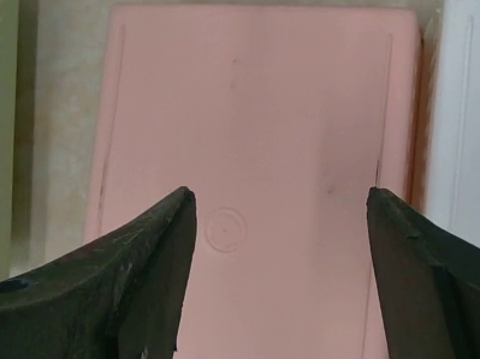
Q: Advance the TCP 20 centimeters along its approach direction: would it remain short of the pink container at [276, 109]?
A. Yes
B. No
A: B
